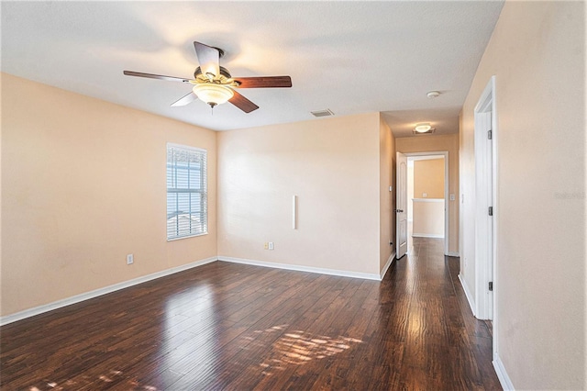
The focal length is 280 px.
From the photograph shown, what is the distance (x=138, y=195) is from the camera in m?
4.12

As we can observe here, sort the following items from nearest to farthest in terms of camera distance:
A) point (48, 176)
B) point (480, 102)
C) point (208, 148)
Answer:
point (480, 102) → point (48, 176) → point (208, 148)

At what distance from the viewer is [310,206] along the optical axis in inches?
186

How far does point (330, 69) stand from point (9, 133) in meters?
3.27

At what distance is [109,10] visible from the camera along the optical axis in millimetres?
1875

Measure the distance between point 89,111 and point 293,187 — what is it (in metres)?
3.01

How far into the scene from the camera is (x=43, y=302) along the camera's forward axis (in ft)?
10.1

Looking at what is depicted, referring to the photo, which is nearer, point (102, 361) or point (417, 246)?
point (102, 361)

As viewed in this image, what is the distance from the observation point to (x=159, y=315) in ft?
9.77

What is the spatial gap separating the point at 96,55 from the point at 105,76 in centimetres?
48

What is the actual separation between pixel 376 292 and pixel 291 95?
8.92 feet

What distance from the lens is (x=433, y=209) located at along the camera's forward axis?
8445mm

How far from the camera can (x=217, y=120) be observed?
4711mm

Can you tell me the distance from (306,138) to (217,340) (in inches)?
130

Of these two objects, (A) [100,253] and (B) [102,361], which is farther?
(A) [100,253]

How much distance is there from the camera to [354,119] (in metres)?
4.36

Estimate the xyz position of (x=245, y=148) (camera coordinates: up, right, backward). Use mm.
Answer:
(879, -896, -5277)

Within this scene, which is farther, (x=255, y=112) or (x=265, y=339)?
(x=255, y=112)

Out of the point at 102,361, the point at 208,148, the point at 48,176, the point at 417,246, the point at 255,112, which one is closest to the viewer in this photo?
the point at 102,361

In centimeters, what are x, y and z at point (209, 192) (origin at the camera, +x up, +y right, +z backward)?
(6, -160, -542)

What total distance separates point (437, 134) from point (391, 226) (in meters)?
2.09

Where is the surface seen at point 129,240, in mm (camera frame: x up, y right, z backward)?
(-625, -2300, -3986)

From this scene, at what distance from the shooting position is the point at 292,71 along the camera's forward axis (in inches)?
110
